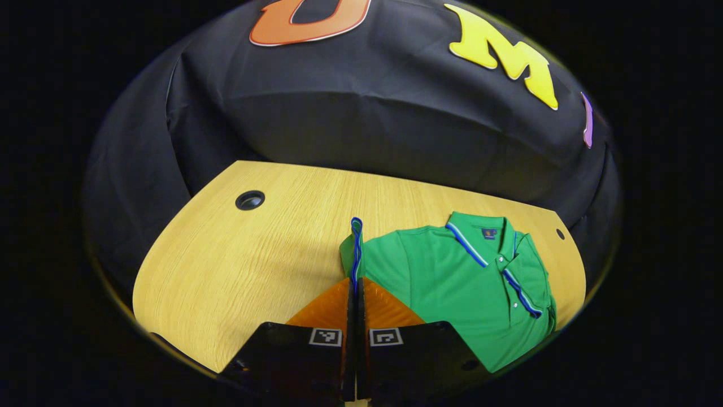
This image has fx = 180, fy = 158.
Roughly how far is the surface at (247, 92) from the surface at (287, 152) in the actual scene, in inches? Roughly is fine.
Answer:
~8 inches
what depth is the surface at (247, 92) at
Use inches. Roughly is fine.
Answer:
~10 inches
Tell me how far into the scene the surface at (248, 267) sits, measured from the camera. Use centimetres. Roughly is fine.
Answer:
~17 centimetres
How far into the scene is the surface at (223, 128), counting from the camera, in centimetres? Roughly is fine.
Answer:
~30 centimetres
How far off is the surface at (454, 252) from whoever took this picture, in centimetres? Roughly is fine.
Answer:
~22 centimetres
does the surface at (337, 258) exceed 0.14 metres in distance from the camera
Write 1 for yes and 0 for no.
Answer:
1
